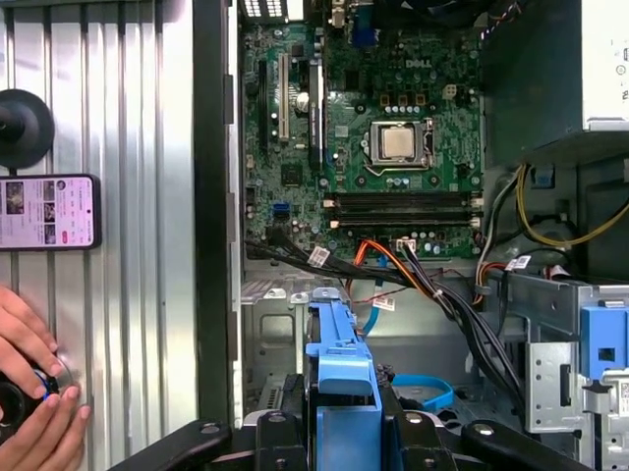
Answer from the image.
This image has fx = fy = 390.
The depth of pixel (184, 121) is 16.4 inches.
From the viewpoint of this photo, pixel (185, 265) is 16.5 inches away.
Pixel (418, 226) is at a depth of 15.5 inches.
The depth of pixel (285, 80) is 15.3 inches.
In this image, the depth of pixel (181, 359) is roughly 16.5 inches.
